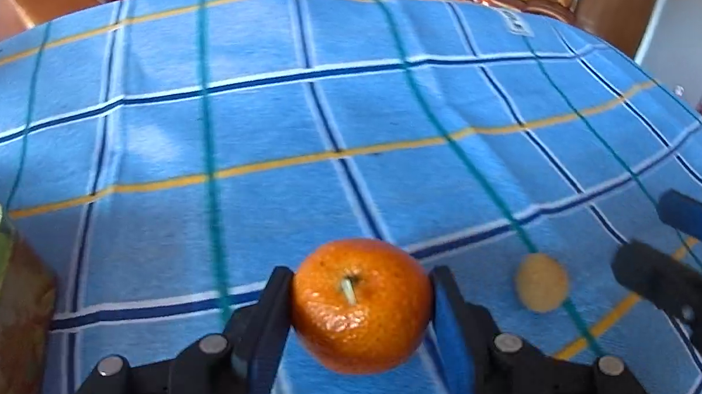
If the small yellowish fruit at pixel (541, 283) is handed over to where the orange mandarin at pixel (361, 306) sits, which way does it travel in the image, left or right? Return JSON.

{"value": "left"}

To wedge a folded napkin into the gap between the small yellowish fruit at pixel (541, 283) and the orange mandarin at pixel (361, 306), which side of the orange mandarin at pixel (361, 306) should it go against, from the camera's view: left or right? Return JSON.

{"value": "right"}

